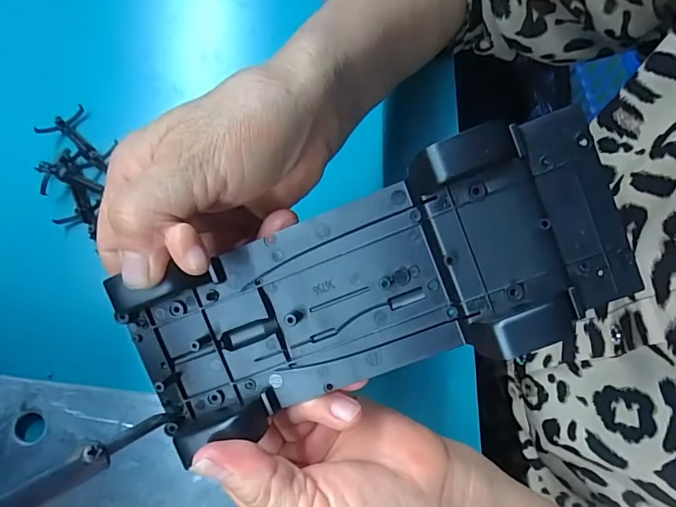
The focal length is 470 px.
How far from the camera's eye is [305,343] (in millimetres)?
192

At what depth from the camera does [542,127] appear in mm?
168

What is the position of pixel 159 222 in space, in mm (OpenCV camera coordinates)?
(-61, -10, 166)

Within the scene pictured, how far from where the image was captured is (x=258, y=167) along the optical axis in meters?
0.183

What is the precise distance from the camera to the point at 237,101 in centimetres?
18.3

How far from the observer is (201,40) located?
0.373m

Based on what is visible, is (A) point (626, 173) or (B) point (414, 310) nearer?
(B) point (414, 310)

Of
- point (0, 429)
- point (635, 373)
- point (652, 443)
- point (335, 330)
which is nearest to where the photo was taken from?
point (335, 330)

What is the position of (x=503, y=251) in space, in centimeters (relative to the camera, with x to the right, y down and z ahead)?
(6.2, 0.0, 17.4)

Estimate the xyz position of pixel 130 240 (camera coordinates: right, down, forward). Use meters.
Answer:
(-0.071, -0.004, 0.167)

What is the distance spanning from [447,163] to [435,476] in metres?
0.133

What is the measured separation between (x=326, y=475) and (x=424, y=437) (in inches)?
1.99

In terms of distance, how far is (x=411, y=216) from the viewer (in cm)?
18.1

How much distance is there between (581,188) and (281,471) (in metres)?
0.154

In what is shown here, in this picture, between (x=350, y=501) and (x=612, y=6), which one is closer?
(x=350, y=501)

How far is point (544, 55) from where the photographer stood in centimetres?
31.5

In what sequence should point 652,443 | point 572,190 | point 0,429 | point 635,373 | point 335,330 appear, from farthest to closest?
point 0,429
point 635,373
point 652,443
point 335,330
point 572,190

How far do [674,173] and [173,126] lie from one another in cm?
21.4

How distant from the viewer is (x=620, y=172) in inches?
9.54

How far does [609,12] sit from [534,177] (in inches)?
6.36

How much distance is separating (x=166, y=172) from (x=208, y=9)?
264mm

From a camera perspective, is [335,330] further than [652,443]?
No

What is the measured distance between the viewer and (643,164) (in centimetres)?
22.2
